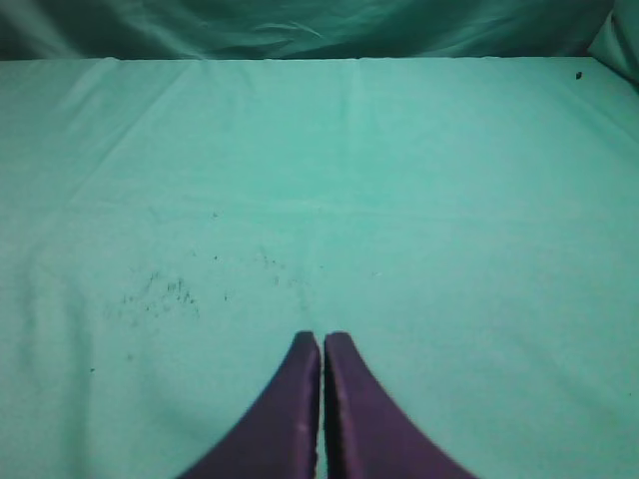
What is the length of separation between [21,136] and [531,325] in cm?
53.9

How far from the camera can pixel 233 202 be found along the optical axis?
418mm

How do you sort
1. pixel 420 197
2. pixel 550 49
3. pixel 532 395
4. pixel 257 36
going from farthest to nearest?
pixel 257 36 > pixel 550 49 > pixel 420 197 > pixel 532 395

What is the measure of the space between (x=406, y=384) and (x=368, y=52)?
542mm

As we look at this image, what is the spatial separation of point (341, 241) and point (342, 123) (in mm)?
196

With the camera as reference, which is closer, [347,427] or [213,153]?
[347,427]

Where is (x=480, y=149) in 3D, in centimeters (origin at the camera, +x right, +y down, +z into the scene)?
(15.1, -6.9, 46.6)

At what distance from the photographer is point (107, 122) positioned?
55.6 cm

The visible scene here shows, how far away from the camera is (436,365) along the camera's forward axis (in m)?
0.278

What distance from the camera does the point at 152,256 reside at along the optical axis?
36.5 centimetres

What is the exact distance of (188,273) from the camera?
0.349m

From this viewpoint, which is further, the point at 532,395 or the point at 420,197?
the point at 420,197

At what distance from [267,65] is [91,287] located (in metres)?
0.431

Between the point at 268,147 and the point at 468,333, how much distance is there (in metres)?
0.281

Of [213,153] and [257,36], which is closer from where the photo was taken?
[213,153]

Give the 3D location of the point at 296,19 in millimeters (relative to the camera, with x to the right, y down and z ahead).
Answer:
(-36, -284, 690)

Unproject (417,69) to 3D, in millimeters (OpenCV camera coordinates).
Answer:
(123, -196, 631)

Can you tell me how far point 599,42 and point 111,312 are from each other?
642 millimetres

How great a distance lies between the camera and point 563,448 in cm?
23.8

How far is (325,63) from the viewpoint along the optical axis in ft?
2.182

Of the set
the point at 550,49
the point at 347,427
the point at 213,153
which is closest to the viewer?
the point at 347,427

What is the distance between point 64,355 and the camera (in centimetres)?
29.6

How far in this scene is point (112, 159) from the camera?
487 mm
